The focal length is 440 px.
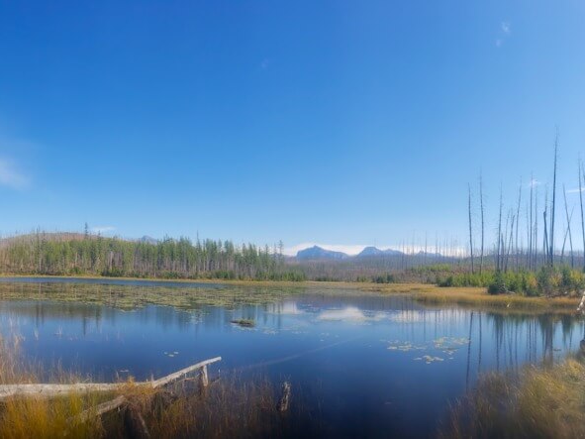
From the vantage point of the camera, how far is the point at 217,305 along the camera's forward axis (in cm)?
3536

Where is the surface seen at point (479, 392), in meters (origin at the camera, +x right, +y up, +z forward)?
(4.58, -4.25, 10.90)

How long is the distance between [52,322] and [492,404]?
2101cm

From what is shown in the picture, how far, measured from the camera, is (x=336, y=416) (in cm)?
962

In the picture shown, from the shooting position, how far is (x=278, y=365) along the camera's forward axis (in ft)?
47.6

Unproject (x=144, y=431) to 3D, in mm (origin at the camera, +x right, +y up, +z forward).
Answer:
(-2602, -3705, 7654)

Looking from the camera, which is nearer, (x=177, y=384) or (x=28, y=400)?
(x=28, y=400)

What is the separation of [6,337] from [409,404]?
51.4 ft

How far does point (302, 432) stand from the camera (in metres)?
8.51

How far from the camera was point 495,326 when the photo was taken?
2419 cm

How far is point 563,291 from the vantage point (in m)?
36.8

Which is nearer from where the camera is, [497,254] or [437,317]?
[437,317]

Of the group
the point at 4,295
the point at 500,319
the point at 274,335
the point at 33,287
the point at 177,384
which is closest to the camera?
the point at 177,384

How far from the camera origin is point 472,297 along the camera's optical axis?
42.1m

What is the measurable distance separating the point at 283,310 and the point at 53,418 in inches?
1046

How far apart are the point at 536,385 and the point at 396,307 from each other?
2724 centimetres

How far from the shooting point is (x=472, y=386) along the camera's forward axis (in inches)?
474

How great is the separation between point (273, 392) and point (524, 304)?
3075 cm

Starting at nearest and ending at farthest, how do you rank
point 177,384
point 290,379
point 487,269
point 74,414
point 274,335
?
point 74,414
point 177,384
point 290,379
point 274,335
point 487,269

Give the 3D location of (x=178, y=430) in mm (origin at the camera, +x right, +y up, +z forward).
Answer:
(-2066, -3816, 7934)

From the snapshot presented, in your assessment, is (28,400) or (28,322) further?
(28,322)

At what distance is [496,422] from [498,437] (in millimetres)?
755

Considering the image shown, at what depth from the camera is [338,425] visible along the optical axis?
358 inches
